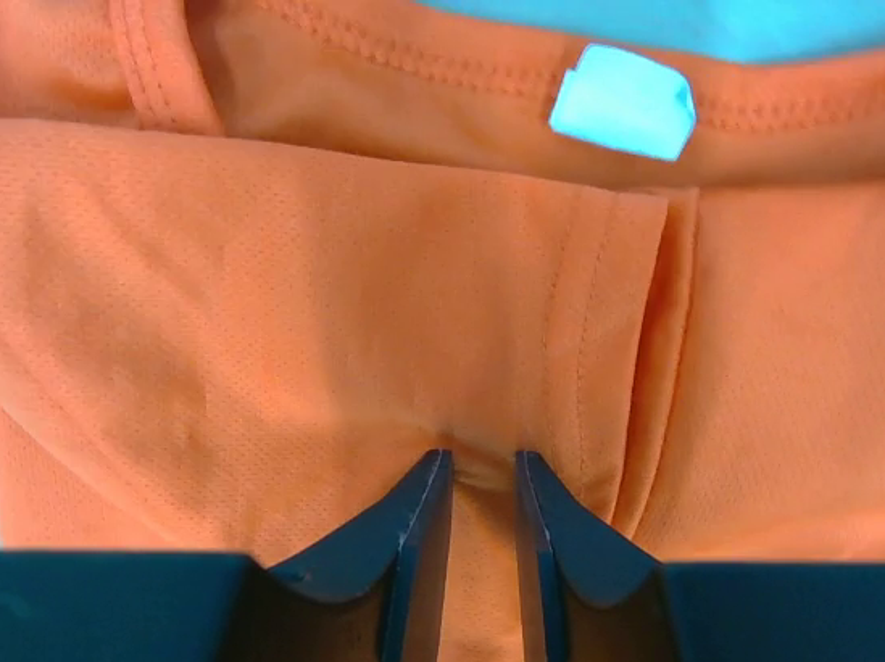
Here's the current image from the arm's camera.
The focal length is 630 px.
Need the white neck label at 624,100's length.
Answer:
2.8 centimeters
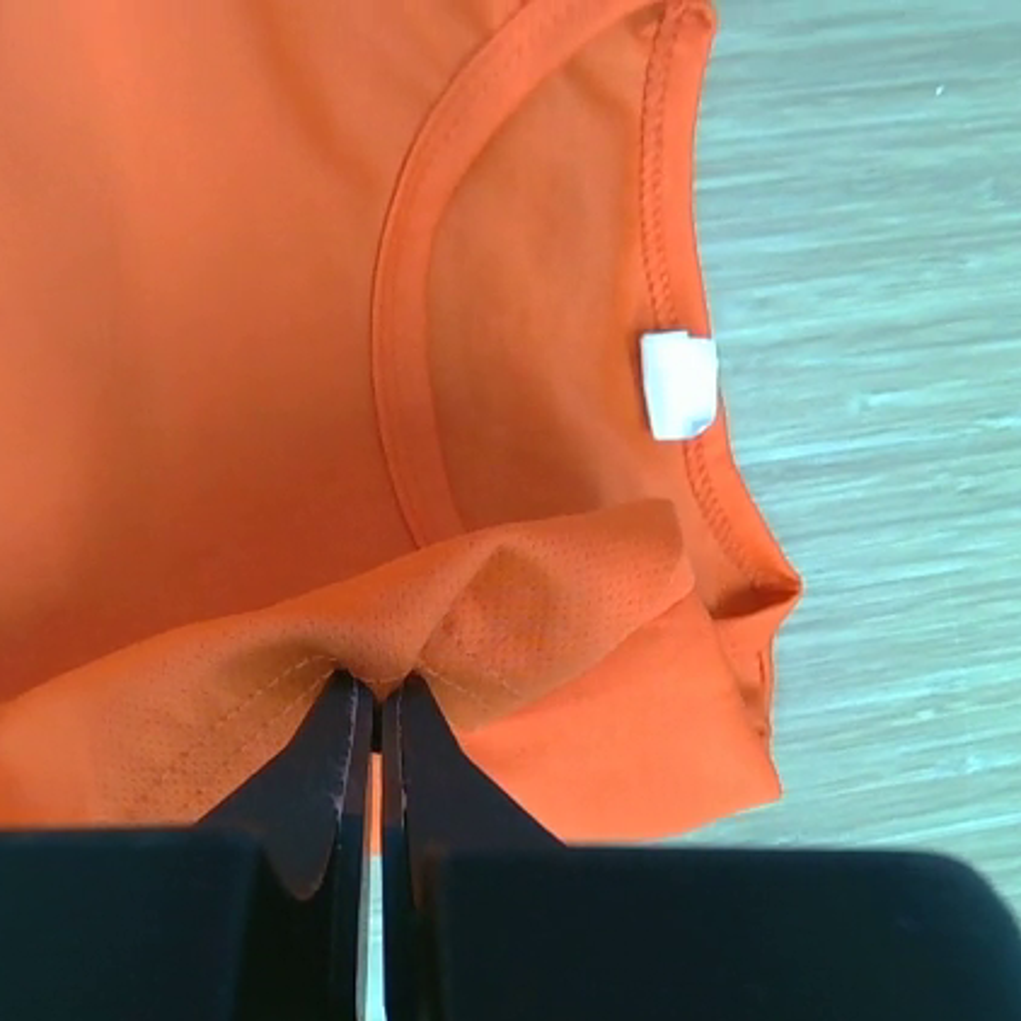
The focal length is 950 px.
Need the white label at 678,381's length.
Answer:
2.7 centimeters
